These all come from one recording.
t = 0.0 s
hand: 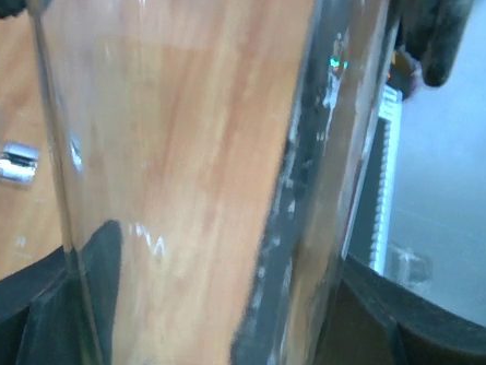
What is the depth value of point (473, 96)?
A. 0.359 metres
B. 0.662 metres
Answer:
B
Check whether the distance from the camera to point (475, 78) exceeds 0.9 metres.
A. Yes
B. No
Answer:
B
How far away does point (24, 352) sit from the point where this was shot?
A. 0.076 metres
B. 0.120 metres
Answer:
A
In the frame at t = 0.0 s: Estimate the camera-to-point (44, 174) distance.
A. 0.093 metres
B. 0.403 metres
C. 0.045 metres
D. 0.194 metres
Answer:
B
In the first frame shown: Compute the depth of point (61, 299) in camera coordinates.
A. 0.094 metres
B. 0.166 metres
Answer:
A
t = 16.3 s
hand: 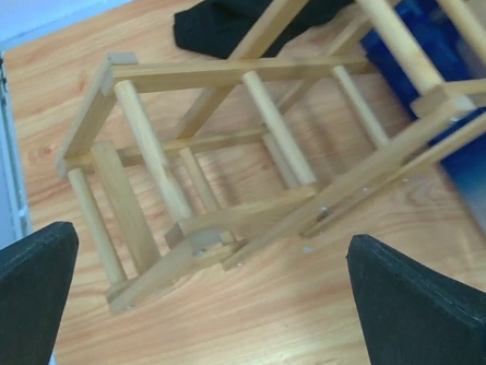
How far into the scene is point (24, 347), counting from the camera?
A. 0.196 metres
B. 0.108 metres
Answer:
B
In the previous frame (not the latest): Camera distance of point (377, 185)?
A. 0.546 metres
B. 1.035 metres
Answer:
A
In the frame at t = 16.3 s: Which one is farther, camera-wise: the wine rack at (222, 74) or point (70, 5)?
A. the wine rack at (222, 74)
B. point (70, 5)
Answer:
B
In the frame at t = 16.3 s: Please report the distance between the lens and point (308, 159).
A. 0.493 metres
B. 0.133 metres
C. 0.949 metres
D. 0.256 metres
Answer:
A
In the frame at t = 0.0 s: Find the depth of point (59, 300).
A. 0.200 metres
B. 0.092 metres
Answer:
B
